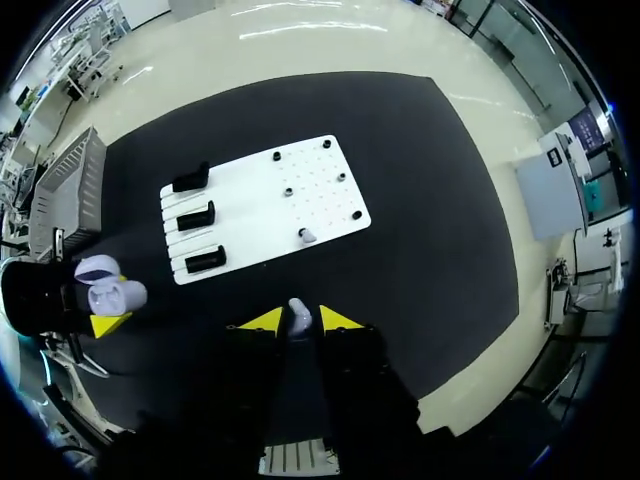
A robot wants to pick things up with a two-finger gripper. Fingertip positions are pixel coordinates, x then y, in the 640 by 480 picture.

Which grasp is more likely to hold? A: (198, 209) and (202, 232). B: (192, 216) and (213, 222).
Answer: A

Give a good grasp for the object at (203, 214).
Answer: [[198, 206], [203, 234]]

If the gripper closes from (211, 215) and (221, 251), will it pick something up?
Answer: No

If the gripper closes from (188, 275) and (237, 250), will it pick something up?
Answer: Yes

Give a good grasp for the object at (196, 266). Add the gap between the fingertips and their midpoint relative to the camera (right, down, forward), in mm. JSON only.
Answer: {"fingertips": [[207, 247], [215, 276]], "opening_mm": 42, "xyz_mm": [-132, 38, 266]}

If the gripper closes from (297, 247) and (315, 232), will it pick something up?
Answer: Yes

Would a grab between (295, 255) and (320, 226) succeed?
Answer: Yes

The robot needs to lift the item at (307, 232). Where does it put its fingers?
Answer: [[296, 247], [316, 231]]

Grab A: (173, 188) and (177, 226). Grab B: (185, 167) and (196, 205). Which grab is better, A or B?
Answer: B

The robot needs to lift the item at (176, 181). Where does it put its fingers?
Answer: [[192, 169], [198, 199]]

